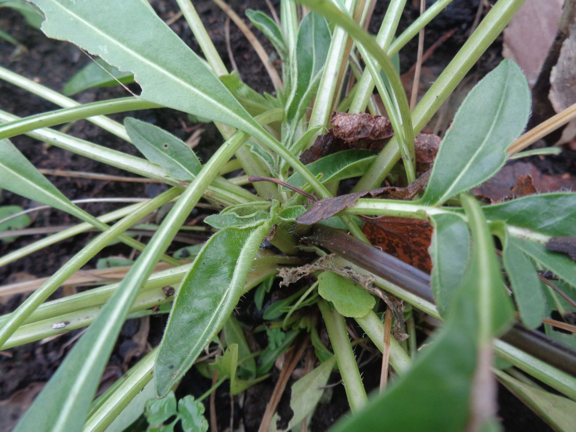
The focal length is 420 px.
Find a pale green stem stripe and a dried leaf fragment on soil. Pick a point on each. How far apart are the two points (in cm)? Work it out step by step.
Pale green stem stripe: at (344, 356), depth ≈ 14.8 cm
Dried leaf fragment on soil: at (367, 138), depth ≈ 15.9 cm
Difference across the image ≈ 7.9 cm
Depth difference = 15.9 - 14.8 = 1.1 cm
Straight-line distance = √(difference across the image² + depth difference²) = √(7.9² + 1.1²) = 8.0 cm
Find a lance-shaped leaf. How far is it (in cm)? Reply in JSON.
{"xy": [206, 300], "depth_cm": 11.5}
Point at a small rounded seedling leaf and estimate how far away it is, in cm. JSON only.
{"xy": [345, 295], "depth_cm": 14.0}
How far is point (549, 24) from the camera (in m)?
0.201
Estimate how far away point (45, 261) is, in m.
0.214
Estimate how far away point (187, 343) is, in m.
0.111
